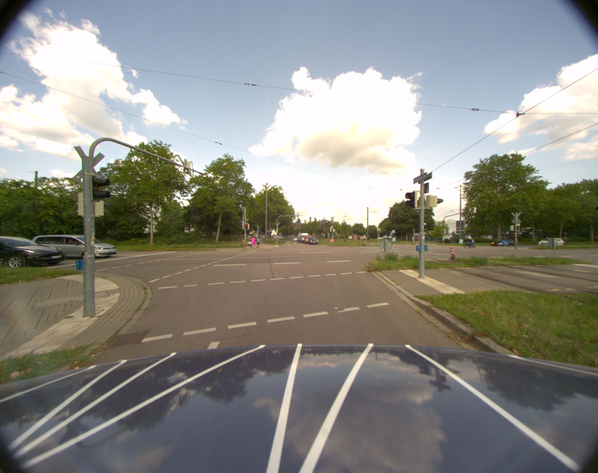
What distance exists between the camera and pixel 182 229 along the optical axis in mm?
39386

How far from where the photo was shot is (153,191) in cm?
2591

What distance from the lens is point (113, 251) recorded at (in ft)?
48.7

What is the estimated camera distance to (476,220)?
1735 inches

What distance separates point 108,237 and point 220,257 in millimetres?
29798

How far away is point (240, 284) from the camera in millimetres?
7398

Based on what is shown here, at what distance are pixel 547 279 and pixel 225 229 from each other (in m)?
40.6

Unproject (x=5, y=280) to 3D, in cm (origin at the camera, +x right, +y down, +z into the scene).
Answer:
(-1057, 151, 754)

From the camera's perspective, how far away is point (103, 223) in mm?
32618

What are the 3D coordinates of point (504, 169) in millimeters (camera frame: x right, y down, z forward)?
(39912, -13595, 41091)

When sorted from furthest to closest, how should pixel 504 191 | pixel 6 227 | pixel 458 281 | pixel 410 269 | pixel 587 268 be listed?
pixel 504 191
pixel 6 227
pixel 587 268
pixel 410 269
pixel 458 281

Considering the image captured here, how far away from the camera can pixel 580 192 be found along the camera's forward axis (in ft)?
163

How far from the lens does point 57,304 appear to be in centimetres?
547

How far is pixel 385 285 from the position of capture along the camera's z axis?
674cm

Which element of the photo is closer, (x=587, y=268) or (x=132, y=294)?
(x=132, y=294)

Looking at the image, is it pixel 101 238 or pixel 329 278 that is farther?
pixel 101 238

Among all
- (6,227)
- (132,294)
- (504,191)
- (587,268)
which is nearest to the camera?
(132,294)

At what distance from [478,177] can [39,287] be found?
5863cm

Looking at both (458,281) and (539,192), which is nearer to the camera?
(458,281)

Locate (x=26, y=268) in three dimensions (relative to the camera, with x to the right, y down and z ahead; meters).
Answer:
(-13.35, 1.43, 10.25)

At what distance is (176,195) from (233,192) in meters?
8.42

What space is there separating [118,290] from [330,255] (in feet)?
43.1

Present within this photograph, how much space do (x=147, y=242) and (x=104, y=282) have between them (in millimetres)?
28159
